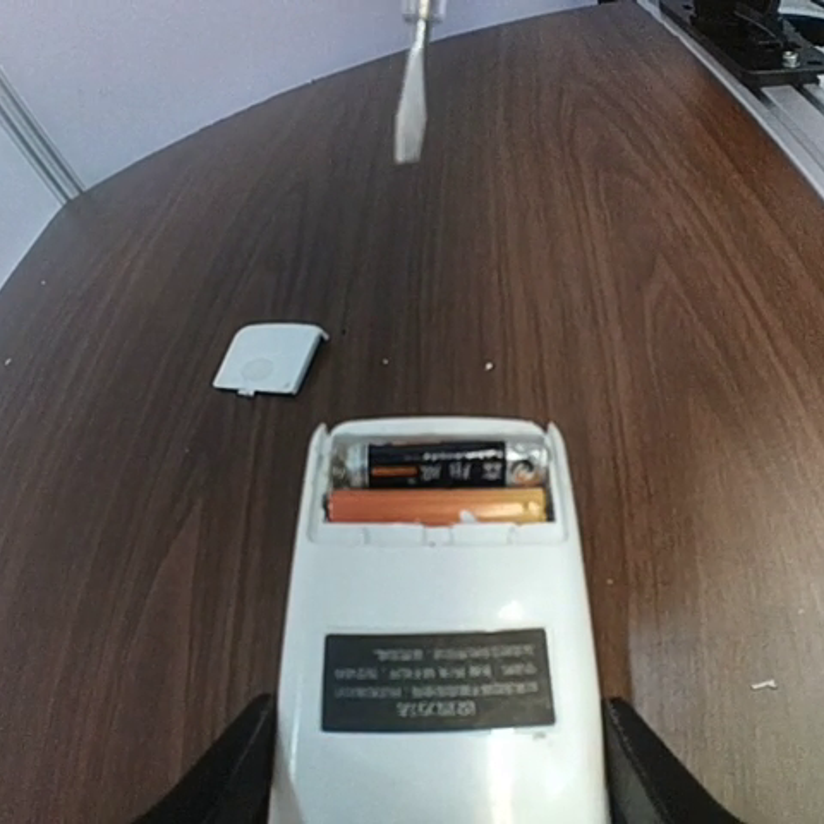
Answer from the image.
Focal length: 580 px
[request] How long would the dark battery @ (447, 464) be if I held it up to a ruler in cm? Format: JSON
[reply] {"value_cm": 4.5}
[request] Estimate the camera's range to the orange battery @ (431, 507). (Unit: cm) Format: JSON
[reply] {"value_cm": 11.1}
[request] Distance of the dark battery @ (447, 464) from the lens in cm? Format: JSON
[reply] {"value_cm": 11.9}
